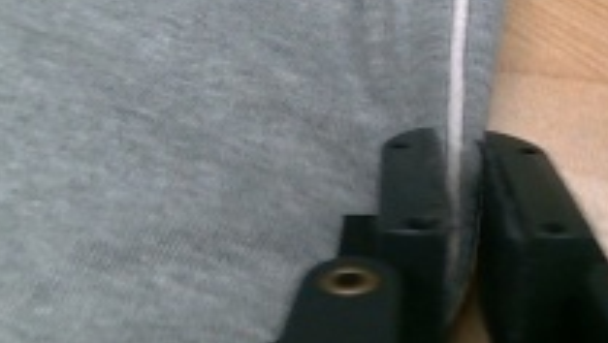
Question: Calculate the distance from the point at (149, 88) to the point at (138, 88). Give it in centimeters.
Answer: Somewhere around 0.2 cm.

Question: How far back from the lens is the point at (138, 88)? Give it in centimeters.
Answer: I'd say 11.7 cm.

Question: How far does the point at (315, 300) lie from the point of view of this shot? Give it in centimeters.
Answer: 6.8 cm.

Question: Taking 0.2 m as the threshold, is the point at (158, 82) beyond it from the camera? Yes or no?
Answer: no

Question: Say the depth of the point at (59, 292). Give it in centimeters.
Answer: It's 10.1 cm away.

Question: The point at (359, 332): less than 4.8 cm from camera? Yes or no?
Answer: no

